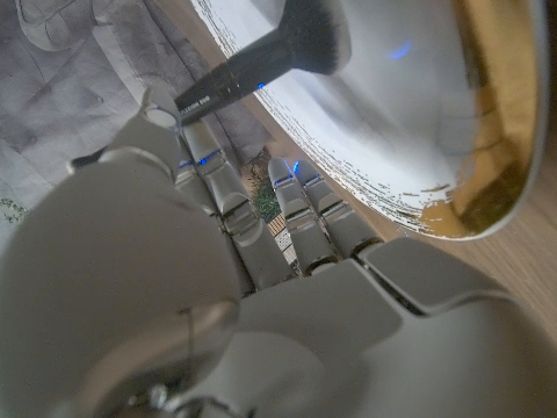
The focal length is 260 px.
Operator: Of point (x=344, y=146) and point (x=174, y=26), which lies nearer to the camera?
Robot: Point (x=344, y=146).
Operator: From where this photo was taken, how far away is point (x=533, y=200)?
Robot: Approx. 10 centimeters.
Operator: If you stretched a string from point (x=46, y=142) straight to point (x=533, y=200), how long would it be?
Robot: Approx. 71 centimeters.
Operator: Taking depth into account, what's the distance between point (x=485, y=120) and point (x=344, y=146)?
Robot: Approx. 13 centimeters.
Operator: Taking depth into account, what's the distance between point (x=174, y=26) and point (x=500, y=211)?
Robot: Approx. 59 centimeters.
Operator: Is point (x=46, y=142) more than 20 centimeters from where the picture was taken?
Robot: Yes.
